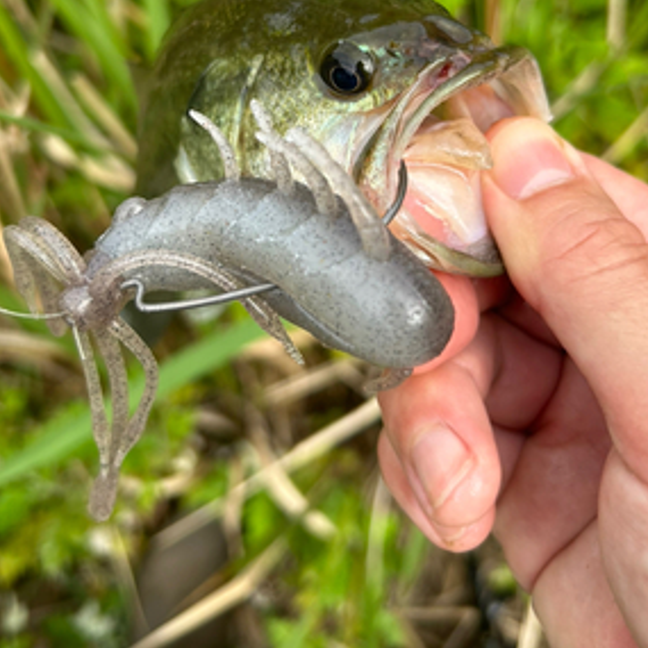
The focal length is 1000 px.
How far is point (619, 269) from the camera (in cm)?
20.6
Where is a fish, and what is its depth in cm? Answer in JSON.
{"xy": [342, 101], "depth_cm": 20.7}
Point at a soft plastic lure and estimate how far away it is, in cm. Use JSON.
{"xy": [242, 258], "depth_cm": 16.7}
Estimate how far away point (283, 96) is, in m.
0.213
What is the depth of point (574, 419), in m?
0.288
